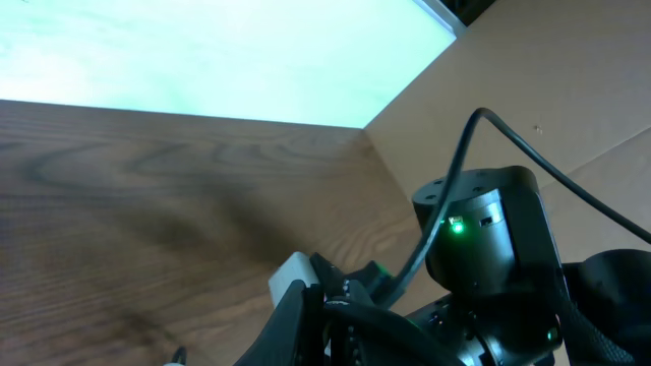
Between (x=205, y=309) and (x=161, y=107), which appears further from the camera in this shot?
(x=161, y=107)

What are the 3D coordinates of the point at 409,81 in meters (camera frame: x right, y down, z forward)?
(0.225, -0.282, 0.914)

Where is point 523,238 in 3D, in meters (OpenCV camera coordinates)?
(0.104, 0.029, 0.174)

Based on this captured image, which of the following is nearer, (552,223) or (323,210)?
(323,210)

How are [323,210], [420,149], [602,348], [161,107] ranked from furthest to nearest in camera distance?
[420,149] > [323,210] > [161,107] > [602,348]

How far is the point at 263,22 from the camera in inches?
19.19

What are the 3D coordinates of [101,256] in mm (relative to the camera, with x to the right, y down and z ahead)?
(-250, 81, 360)

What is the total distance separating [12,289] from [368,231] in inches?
22.53

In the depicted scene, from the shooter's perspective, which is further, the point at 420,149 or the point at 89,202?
the point at 420,149

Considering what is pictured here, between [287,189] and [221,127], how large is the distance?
0.545 feet

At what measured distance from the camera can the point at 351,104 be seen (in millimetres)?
848

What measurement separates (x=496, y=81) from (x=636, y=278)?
71.3cm

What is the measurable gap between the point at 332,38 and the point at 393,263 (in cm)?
47.5

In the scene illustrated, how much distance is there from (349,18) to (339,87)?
0.619ft

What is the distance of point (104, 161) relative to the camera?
16.66 inches

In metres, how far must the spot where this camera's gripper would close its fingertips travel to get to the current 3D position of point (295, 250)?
0.470

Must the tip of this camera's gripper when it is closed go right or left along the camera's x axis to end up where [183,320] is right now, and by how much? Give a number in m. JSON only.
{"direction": "left", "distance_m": 0.166}

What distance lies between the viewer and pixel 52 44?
36.2cm

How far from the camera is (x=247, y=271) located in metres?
0.471

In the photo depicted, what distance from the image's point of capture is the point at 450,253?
0.602 feet

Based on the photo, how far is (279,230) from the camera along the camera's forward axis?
0.557m

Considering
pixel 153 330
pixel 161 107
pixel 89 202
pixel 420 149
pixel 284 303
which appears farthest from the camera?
pixel 420 149

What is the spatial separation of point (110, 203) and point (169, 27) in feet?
0.761

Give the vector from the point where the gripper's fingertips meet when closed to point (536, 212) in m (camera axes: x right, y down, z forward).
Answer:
(0.108, -0.019, 0.073)

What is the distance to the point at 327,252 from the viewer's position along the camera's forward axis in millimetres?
603

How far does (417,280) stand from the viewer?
0.740 metres

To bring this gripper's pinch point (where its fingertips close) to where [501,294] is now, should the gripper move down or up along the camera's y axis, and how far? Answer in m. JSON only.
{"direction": "down", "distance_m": 0.028}
